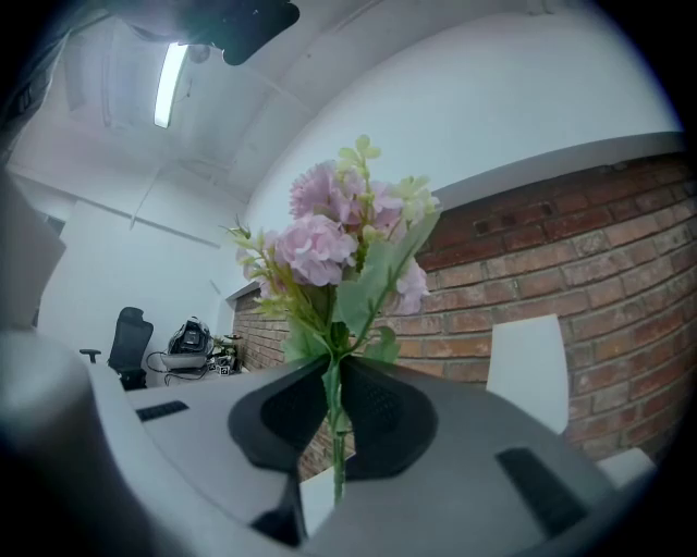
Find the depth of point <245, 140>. The camera is 1459 millimeters from point <245, 140>.
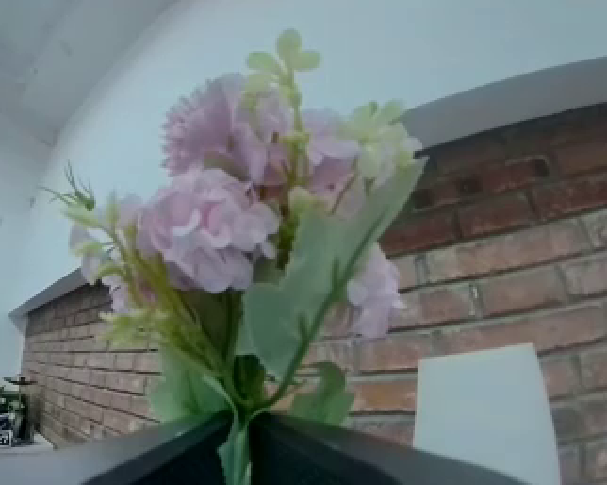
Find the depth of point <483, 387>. The camera is 199 millimeters from point <483, 387>.
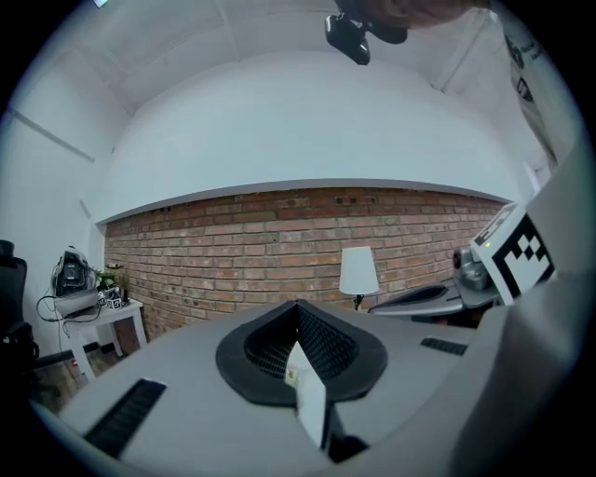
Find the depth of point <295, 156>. The camera is 578 millimeters from point <295, 156>.
